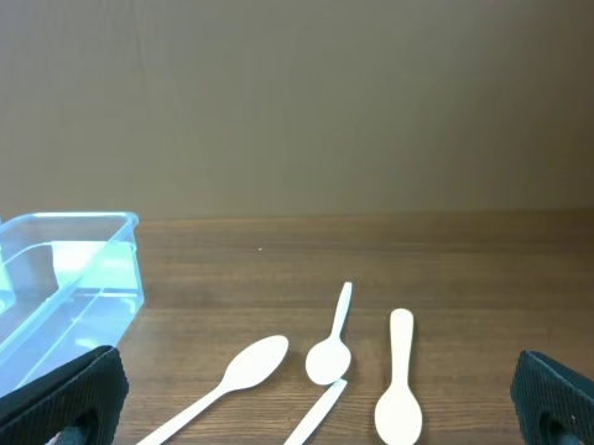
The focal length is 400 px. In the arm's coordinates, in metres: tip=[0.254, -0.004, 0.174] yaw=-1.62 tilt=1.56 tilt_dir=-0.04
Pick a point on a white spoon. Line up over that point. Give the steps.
White spoon: pixel (251, 366)
Going straight down, the gripper lands: below the image
Gap right in the image ≈ -0.061 m
Gap up in the image ≈ 0.186 m
Image right, in the arm's axes = (cos(yaw), sin(yaw)) = (cos(-1.62), sin(-1.62)) = (-0.049, -0.999)
Image up, in the arm's axes = (-sin(yaw), cos(yaw)) = (0.999, -0.049)
Move = gap right · image right + gap up · image up = -0.061 · (-0.049, -0.999) + 0.186 · (0.999, -0.049) = (0.189, 0.052) m
Goal = tip + move = (0.254, -0.004) + (0.189, 0.052) = (0.443, 0.048) m
Distance to move = √(0.189² + 0.052²) = 0.196 m
Lined up already (within 0.02 m)? 0.196 ≥ 0.02, so no
